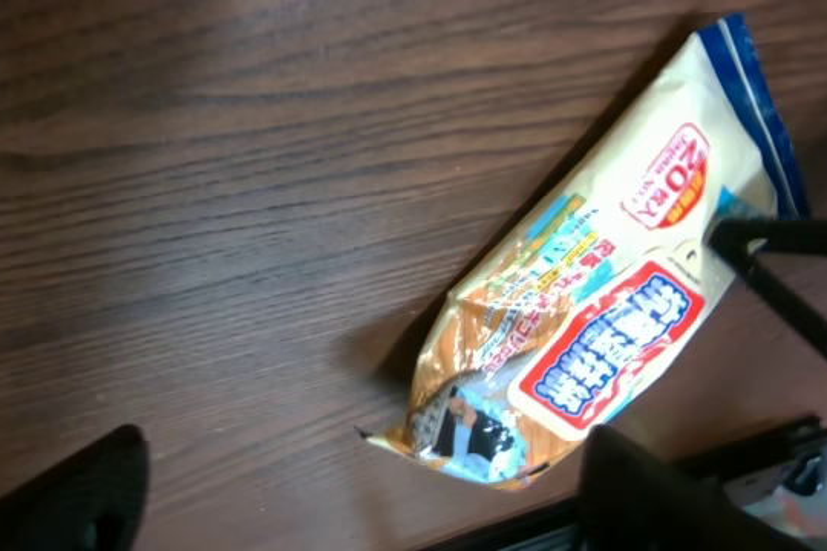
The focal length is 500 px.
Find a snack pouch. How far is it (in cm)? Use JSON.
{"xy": [579, 306], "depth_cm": 22.4}
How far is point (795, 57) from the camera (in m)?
0.205
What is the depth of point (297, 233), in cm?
19.2
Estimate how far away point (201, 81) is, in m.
0.152
